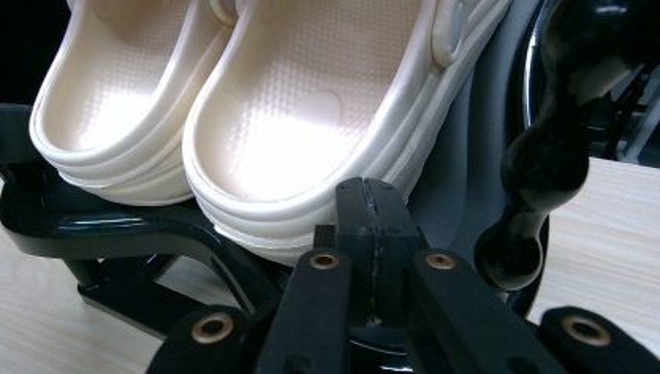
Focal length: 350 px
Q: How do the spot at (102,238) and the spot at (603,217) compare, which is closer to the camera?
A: The spot at (102,238)
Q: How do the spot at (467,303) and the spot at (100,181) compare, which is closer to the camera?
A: The spot at (467,303)
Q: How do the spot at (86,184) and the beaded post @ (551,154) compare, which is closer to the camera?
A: The beaded post @ (551,154)
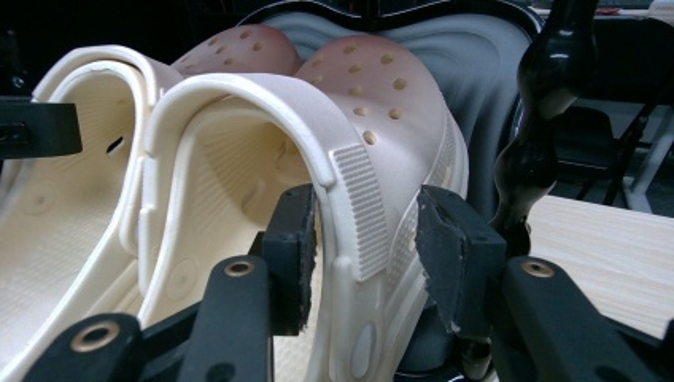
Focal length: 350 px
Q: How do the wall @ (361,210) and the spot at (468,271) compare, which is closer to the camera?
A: The spot at (468,271)
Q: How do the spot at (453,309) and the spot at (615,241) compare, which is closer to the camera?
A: The spot at (453,309)
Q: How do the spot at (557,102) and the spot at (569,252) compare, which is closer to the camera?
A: The spot at (557,102)
